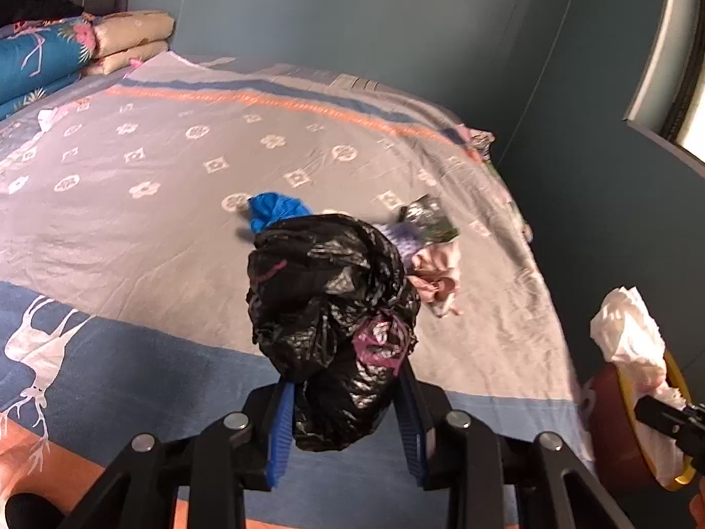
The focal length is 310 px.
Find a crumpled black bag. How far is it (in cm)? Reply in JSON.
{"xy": [332, 324], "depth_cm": 9.3}
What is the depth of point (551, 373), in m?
0.305
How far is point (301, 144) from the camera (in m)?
0.530
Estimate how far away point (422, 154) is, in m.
0.620
